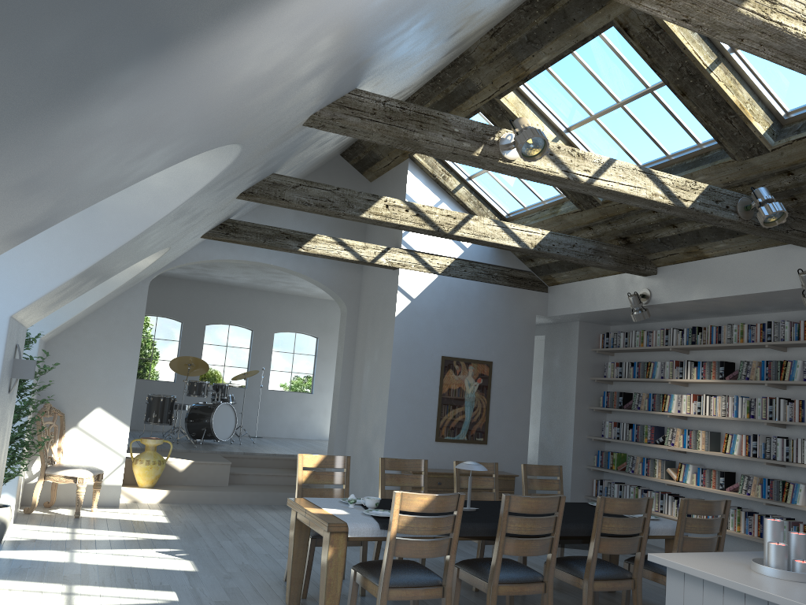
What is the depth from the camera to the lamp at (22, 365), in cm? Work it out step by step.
Edge pixels: (17, 343), (10, 392)
Physical span across the line of sight: about 32.7 cm
Span in the image = sqrt((17 - 10)^2 + (392 - 343)^2) = 49 px
Focal length: about 700 px
Distance = focal length * physical span / span in the image = 700 * 32.7 / 49 = 467.1 cm
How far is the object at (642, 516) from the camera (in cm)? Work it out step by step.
Edge pixels: (630, 515), (663, 518)
Physical span across the line of sight: about 27.0 cm
Span in the image = sqrt((663 - 630)^2 + (518 - 515)^2) = 33 px
Distance = focal length * physical span / span in the image = 700 * 27.0 / 33 = 572.7 cm
